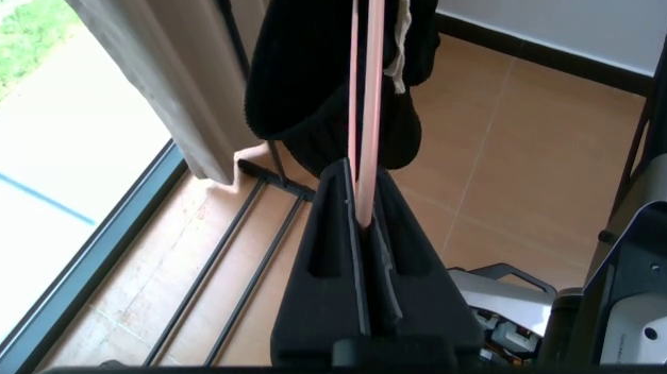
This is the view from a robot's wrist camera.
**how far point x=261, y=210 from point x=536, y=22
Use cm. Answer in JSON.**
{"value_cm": 129.7}

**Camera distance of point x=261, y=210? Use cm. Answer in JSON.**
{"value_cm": 122.6}

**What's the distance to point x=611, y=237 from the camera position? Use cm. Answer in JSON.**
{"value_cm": 30.2}

